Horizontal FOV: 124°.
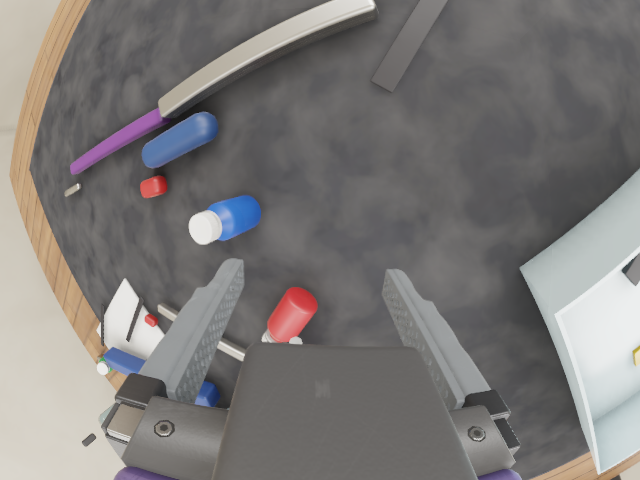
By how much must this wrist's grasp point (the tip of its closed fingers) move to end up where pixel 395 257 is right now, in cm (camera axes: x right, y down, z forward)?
(5.9, -0.9, 4.5)

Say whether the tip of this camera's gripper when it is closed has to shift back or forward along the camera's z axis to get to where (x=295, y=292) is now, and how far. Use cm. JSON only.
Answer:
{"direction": "forward", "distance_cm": 6.4}

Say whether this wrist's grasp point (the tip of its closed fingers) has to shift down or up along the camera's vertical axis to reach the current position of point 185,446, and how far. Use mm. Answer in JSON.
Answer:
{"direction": "down", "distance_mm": 19}

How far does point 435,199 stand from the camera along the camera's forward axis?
0.191m

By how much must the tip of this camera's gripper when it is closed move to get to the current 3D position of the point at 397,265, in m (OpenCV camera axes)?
(0.061, -0.003, 0.046)

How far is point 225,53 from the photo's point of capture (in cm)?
18.8

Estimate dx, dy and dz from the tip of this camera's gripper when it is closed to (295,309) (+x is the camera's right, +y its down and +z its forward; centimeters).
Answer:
(-1.5, 3.1, 5.1)

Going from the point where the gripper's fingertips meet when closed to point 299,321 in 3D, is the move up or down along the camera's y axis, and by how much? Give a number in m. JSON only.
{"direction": "down", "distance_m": 0.042}

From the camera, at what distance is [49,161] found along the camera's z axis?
349 mm

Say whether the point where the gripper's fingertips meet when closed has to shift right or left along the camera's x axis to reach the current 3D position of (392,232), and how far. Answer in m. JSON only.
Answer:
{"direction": "right", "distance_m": 0.055}

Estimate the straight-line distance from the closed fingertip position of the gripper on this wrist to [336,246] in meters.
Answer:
0.062

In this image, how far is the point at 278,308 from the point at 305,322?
0.080 ft

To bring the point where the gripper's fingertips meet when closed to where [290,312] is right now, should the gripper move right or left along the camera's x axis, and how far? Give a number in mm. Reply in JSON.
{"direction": "left", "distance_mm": 19}

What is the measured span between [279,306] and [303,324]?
2.4 centimetres

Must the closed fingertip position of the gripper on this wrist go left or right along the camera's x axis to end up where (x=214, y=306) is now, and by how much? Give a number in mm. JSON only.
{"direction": "left", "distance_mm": 40}

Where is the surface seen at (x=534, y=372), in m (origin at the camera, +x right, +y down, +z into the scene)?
(0.192, 0.118, 0.197)

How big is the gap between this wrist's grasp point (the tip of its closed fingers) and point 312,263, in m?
0.068

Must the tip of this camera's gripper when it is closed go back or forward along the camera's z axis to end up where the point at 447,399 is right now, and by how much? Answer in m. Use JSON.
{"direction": "back", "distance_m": 0.089}

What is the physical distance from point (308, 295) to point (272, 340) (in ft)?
0.173

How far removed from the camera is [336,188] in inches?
8.34
